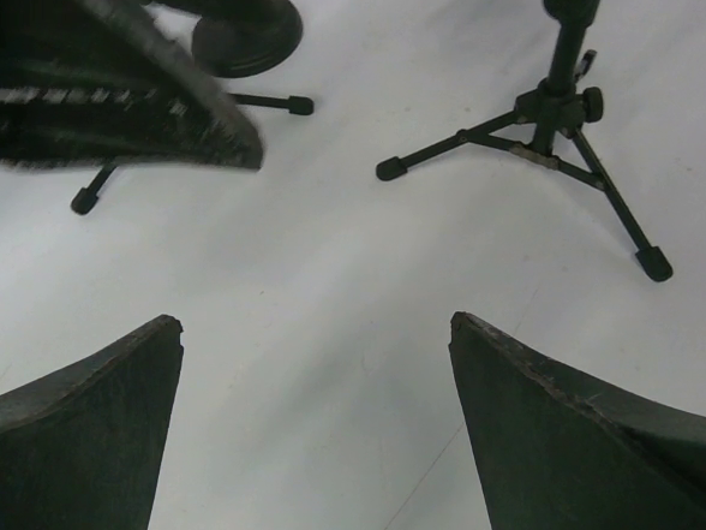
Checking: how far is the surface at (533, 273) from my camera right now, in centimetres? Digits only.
34
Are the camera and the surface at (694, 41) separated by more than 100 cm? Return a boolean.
False
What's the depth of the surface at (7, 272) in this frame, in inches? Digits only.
16
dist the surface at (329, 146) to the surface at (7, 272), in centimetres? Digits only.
28
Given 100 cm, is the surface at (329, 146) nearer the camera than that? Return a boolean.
True
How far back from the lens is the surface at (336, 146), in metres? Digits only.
0.42
